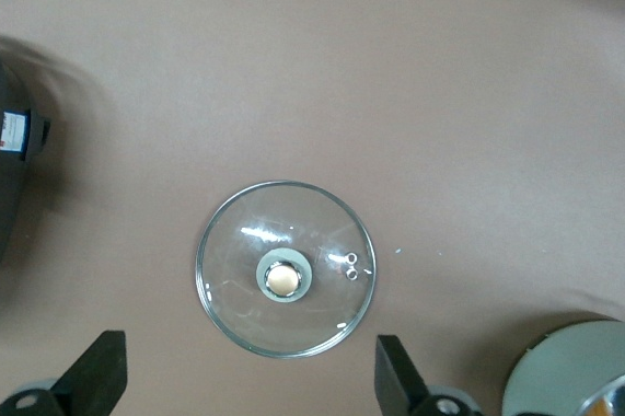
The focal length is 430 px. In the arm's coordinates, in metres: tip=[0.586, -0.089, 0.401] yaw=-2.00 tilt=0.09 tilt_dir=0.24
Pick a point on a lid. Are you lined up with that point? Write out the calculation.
Lid: at (286, 255)
Spot straight below the gripper: (287, 237)
Gap right in the image ≈ -0.002 m
Gap up in the image ≈ -0.018 m
Image right, in the arm's axes = (cos(yaw), sin(yaw)) = (cos(-2.00), sin(-2.00)) = (-0.416, -0.909)
Image up, in the arm's axes = (-sin(yaw), cos(yaw)) = (0.909, -0.416)
Move = gap right * image right + gap up * image up = -0.002 * (-0.416, -0.909) + (-0.018) * (0.909, -0.416) = (-0.016, 0.009) m
Goal = tip + move = (0.586, -0.089) + (-0.016, 0.009) = (0.570, -0.080) m
Distance to move = sqrt((-0.016)^2 + 0.009^2) = 0.018 m
Lined up (within 0.02 m)? 0.018 < 0.02, so yes
